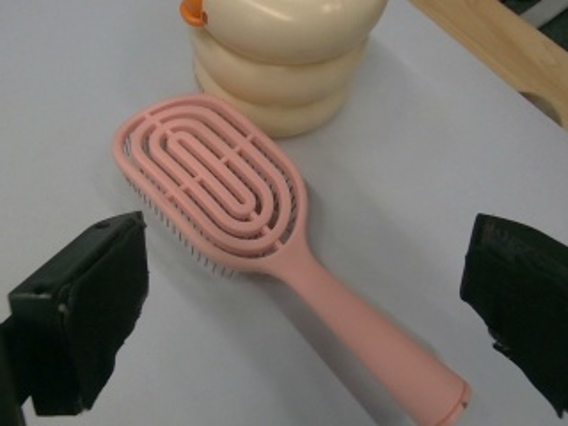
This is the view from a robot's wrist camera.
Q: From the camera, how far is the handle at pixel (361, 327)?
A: 186 mm from the camera.
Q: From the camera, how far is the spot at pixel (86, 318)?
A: 66 mm from the camera.
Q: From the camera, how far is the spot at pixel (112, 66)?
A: 255 mm from the camera.
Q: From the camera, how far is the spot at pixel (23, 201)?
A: 214 mm from the camera.
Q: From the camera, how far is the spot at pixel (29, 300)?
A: 59 mm from the camera.
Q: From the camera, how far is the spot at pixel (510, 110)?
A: 282 mm from the camera.
